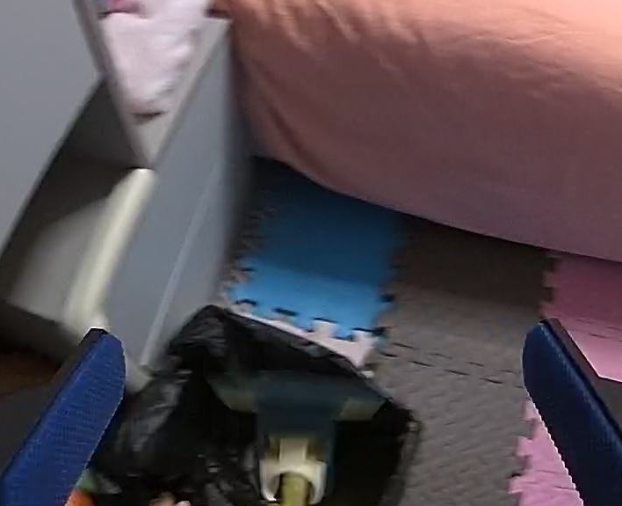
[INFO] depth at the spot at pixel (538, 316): 92.1 cm
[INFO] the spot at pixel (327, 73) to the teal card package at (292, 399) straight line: 45.4 cm
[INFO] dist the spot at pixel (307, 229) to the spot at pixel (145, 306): 44.3 cm
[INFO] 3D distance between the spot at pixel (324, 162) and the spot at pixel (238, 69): 21.2 cm
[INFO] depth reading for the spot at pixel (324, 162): 87.1 cm
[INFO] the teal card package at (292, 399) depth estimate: 72.9 cm
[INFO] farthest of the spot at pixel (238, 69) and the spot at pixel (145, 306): the spot at pixel (238, 69)
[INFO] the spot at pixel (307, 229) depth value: 102.1 cm
